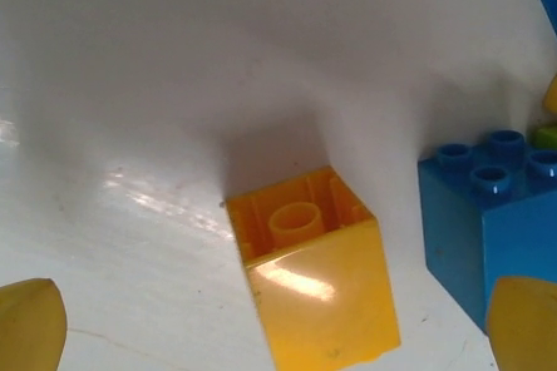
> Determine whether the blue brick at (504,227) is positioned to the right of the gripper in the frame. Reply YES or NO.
YES
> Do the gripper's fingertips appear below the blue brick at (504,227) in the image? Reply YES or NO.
YES
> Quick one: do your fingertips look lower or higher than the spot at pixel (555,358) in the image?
higher
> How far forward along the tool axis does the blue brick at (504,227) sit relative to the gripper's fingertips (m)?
0.025 m
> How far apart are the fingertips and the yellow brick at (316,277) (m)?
0.018 m
